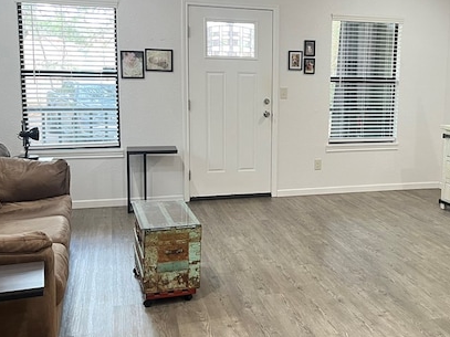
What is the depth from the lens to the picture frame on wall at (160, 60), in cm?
528.9
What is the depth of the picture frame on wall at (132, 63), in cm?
520.3
